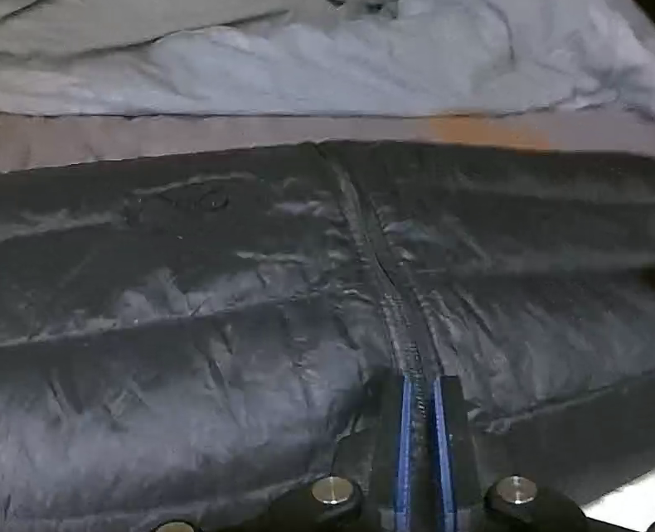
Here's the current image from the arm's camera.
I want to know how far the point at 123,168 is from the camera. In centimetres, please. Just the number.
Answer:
16.7
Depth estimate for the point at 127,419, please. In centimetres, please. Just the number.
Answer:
10.6
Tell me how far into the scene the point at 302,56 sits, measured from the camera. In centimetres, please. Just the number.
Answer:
42.9
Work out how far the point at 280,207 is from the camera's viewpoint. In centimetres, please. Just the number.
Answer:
15.8
